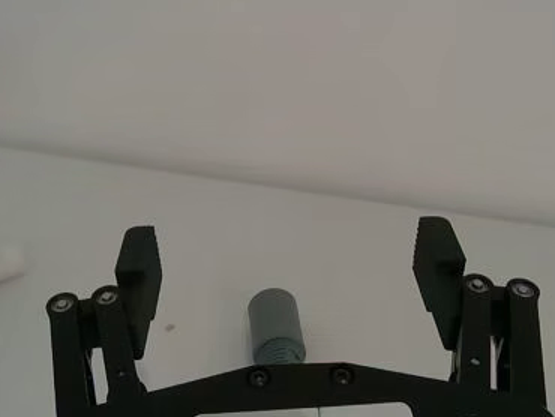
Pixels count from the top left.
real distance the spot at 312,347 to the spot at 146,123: 22.0 centimetres
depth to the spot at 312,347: 33.0 centimetres
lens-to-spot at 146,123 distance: 44.8 centimetres
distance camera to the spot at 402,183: 43.9 centimetres
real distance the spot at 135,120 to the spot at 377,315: 23.4 centimetres
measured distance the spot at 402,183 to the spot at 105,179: 21.9 centimetres
